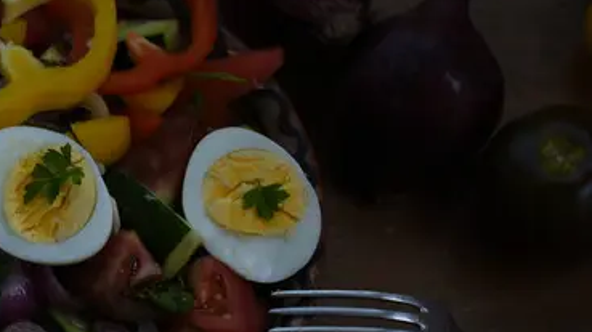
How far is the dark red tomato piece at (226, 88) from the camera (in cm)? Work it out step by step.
Edges: (280, 48), (201, 127)
Real span ≈ 4.3 cm
Span in the image = √((280 − 201)² + (127 − 48)²) = 112 px
Focal length ≈ 1770 px
Distance from the camera = focal length × real span ÷ span in the image = 1770 × 4.3 ÷ 112 = 68.0 cm
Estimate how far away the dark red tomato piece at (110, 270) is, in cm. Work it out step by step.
Edges: (103, 246), (153, 317)
Real span ≈ 3.2 cm
Span in the image = √((153 − 103)² + (317 − 246)²) = 87 px
Distance from the camera = focal length × real span ÷ span in the image = 1770 × 3.2 ÷ 87 = 65.1 cm
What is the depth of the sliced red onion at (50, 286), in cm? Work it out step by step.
Edges: (31, 264), (70, 313)
Real span ≈ 2.3 cm
Span in the image = √((70 − 31)² + (313 − 264)²) = 63 px
Distance from the camera = focal length × real span ÷ span in the image = 1770 × 2.3 ÷ 63 = 64.6 cm
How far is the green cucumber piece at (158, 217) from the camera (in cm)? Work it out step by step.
Edges: (109, 171), (187, 263)
Real span ≈ 4.5 cm
Span in the image = √((187 − 109)² + (263 − 171)²) = 121 px
Distance from the camera = focal length × real span ÷ span in the image = 1770 × 4.5 ÷ 121 = 65.8 cm
